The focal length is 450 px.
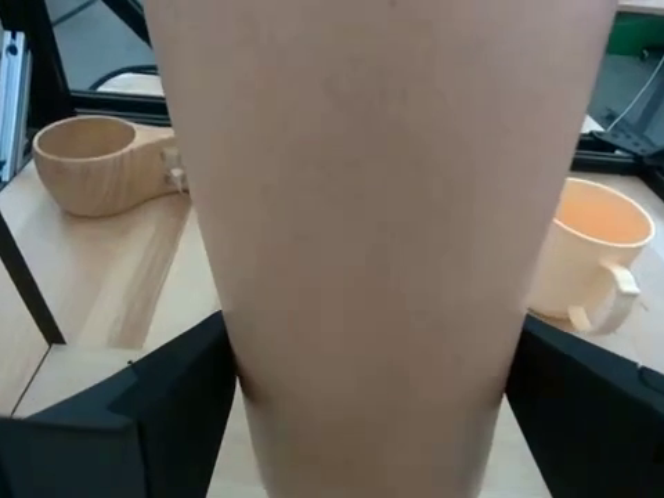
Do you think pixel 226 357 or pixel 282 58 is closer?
pixel 282 58

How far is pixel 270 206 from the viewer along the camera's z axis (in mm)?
60

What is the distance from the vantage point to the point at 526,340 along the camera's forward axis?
0.090m

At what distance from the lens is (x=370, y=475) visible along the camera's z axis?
84mm

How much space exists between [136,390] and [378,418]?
0.039m

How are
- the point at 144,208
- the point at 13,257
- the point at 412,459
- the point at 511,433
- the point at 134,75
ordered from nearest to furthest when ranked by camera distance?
the point at 412,459 → the point at 13,257 → the point at 511,433 → the point at 144,208 → the point at 134,75

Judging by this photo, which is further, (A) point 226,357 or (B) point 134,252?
(B) point 134,252

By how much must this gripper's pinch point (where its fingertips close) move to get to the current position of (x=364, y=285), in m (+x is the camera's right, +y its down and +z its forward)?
(-0.004, -0.014, -0.047)

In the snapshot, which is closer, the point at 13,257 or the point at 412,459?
the point at 412,459

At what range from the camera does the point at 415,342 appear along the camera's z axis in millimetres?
67

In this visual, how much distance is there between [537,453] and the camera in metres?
0.087

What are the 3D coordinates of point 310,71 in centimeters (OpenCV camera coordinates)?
(-0.2, -2.0, 4.9)

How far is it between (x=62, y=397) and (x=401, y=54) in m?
0.253

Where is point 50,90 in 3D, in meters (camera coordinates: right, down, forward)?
(-0.311, -0.175, 0.484)

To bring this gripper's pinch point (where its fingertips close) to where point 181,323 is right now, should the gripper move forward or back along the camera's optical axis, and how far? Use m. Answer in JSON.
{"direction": "forward", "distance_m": 0.218}

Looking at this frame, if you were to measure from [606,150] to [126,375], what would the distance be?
67.0 cm

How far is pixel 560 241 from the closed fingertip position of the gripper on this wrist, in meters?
0.266

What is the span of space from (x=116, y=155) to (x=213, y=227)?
352 mm

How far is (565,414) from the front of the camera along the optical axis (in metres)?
0.079

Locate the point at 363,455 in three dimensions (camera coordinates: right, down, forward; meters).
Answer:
(0.006, 0.038, 0.081)

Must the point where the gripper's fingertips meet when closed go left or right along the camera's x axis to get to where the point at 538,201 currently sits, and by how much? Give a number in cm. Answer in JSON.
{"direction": "right", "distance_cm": 2.1}

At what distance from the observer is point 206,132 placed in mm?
60

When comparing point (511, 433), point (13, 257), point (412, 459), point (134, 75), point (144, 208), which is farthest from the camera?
point (134, 75)

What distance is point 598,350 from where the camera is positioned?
0.265ft

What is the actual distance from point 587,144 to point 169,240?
53.9 cm

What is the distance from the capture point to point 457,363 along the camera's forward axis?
7.2cm

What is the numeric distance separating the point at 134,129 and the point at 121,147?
0.022 metres
